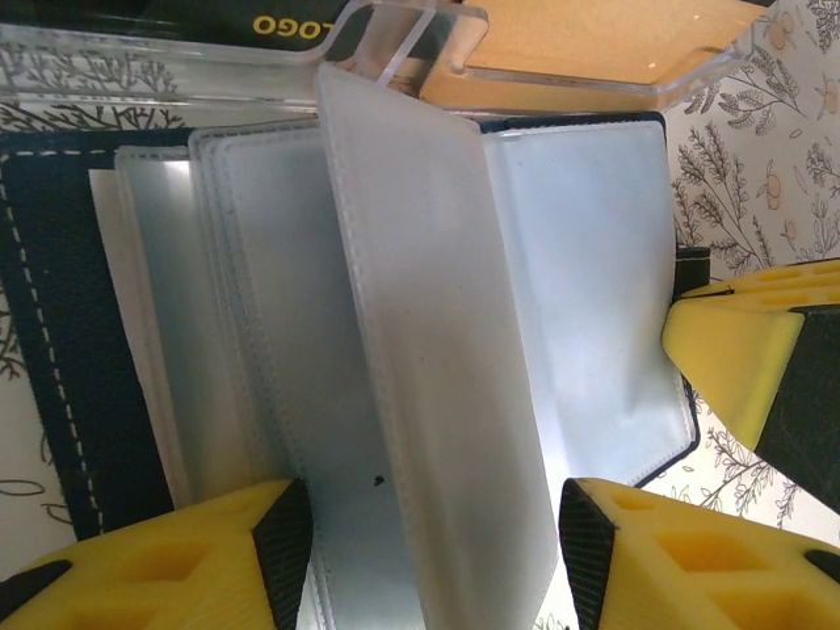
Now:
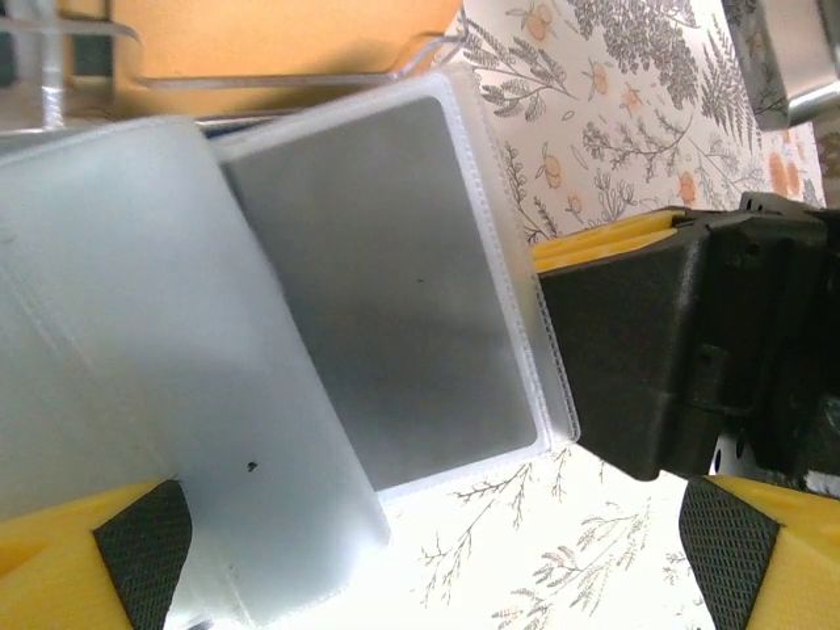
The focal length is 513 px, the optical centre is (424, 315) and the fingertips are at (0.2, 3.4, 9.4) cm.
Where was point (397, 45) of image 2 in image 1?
[674, 59]
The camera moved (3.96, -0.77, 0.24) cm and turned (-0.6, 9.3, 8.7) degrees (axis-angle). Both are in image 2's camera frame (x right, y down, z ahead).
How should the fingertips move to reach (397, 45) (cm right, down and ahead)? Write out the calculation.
Same point in image 1: (674, 59)
Lens distortion: small
Without the rotation = (674, 59) rotated by (0.6, -9.3, -8.7) degrees = (540, 40)
Parallax in x = 540 - 397 = 143 px
Pixels from centre = 540 - 424 = 116 px
Depth = (focal length * move right - pixels from centre * move ahead) / parallax = (513 * 3.96 - 116 * 0.24) / 143 = (2031.48 - 27.84) / 143 = 2003.64 / 143 = 14.0 cm
Right of the camera = (x - centre x) * depth / focal length = (397 - 424) * 14.0 / 513 = -0.7 cm
Down from the camera = (y - centre y) * depth / focal length = (45 - 315) * 14.0 / 513 = -7.4 cm
Offset = (right, down, depth) - fingertips = (-0.7, -7.4, 14.0) - (0.2, 3.4, 9.4) = (-0.9, -10.8, 4.6) cm
Would closing now pinch that exact spot? no
